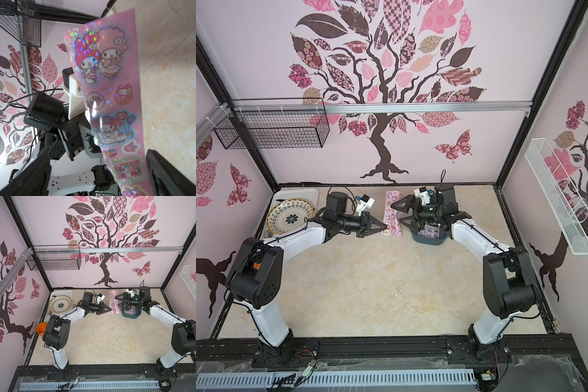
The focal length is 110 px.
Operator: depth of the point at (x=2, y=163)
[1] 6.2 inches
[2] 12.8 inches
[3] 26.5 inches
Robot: [3]
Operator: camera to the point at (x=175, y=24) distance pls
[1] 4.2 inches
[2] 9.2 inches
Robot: [2]
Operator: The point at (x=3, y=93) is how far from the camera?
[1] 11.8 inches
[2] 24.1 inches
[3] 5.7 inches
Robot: [2]
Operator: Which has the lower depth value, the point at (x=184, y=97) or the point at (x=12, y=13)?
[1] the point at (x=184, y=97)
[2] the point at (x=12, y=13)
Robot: [1]
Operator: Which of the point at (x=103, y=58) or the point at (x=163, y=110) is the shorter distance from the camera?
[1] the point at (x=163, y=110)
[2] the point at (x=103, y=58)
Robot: [2]
